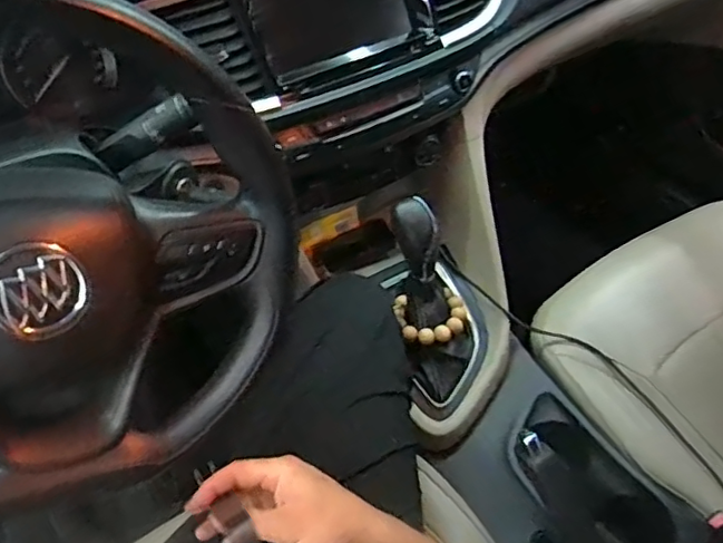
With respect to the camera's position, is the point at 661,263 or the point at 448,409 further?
the point at 661,263

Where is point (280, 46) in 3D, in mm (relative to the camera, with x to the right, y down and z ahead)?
(-103, -285, 810)

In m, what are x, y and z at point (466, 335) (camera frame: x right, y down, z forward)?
(0.126, 0.077, 0.773)

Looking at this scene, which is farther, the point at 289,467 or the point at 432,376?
the point at 432,376

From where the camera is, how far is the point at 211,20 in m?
0.64

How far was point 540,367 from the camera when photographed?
75.8 centimetres

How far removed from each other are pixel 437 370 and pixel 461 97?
1.044ft

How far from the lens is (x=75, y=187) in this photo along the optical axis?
44.3cm

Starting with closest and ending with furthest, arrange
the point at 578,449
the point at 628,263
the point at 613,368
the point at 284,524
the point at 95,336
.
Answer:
the point at 95,336, the point at 284,524, the point at 578,449, the point at 613,368, the point at 628,263

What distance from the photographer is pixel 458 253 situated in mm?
822

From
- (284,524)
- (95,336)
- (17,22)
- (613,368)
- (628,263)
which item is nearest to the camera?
(95,336)

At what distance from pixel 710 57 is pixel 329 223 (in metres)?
0.64

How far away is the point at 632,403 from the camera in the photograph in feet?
2.46

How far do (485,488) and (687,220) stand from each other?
1.469 ft

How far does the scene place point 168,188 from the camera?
56.2 centimetres

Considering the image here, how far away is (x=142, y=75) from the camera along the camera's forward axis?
0.66 meters

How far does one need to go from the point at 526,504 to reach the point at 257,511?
0.33 metres

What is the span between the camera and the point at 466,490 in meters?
0.71

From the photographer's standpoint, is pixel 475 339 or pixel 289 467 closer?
pixel 289 467

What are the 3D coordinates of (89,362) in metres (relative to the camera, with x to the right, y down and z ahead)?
(-0.194, 0.065, 0.458)

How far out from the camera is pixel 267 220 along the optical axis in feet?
1.57

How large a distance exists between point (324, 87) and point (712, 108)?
68.4cm

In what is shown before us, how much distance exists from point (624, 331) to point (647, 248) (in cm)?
11.8
